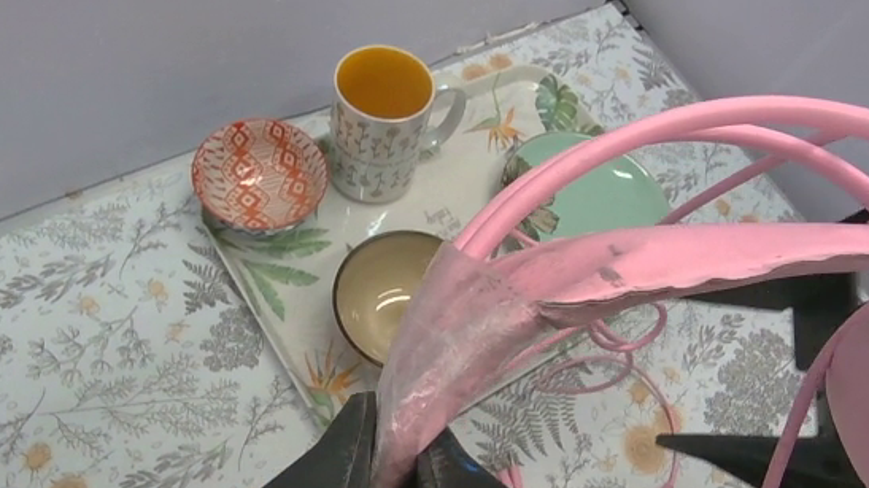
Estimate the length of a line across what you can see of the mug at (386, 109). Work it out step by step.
True span ≈ 13.4 cm
Opposite edges: (334, 181), (421, 62)
Span in pixels = √((421 - 334)² + (181 - 62)²) = 147 px
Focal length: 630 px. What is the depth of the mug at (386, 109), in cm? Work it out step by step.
Depth = focal length · true span / span in pixels = 630 · 13.4 / 147 = 57.4 cm
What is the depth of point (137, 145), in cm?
58.8
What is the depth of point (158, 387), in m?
0.524
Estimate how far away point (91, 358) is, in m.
0.522
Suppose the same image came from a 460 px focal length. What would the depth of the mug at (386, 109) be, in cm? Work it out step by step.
Depth = focal length · true span / span in pixels = 460 · 13.4 / 147 = 41.9 cm
